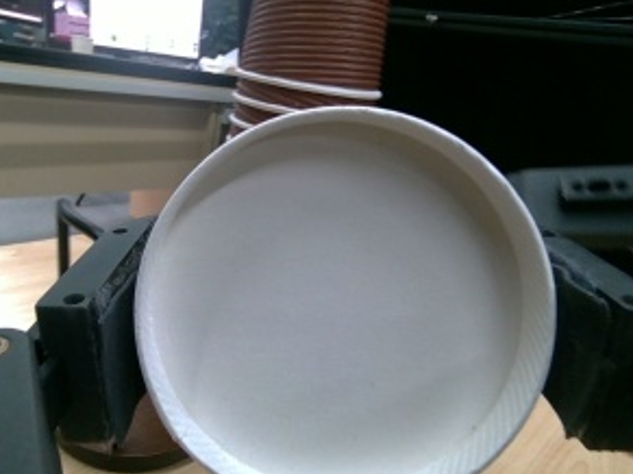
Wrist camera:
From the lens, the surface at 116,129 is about 1.6 m away.
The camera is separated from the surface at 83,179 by 1.6 m.
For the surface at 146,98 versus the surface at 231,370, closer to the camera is the surface at 231,370.
